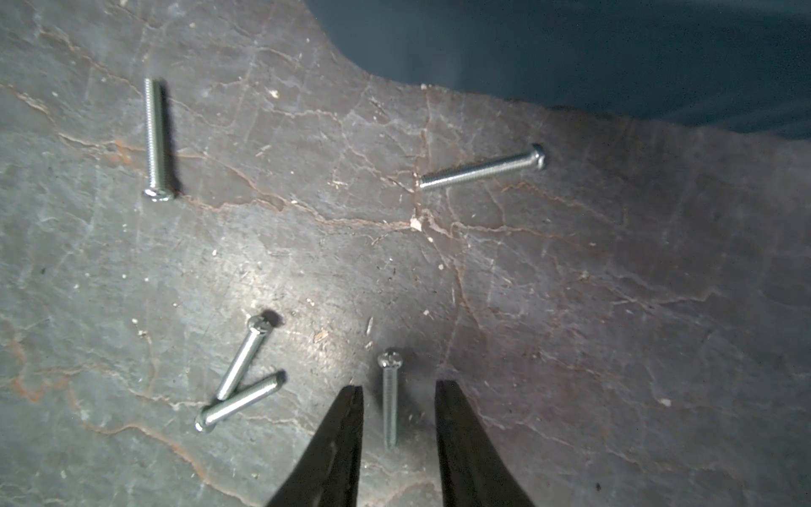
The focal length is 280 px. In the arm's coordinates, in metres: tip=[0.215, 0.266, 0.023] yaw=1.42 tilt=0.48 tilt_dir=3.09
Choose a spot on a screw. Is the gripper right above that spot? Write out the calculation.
Screw: at (525, 161)
Where the gripper would land: (403, 384)
Gap right in the image: about 0.044 m
Gap up in the image: about 0.079 m
Image right, in the arm's axes = (cos(yaw), sin(yaw)) = (cos(1.42), sin(1.42)) = (0.150, 0.989)
Image up, in the arm's axes = (-sin(yaw), cos(yaw)) = (-0.989, 0.150)
Move = gap right * image right + gap up * image up = 0.044 * (0.150, 0.989) + 0.079 * (-0.989, 0.150) = (-0.072, 0.055) m
New position = tip + move = (0.215, 0.266) + (-0.072, 0.055) = (0.143, 0.321) m
Distance to move = sqrt((-0.072)^2 + 0.055^2) = 0.091 m
Lined up (within 0.02 m)? 0.091 >= 0.02, so no
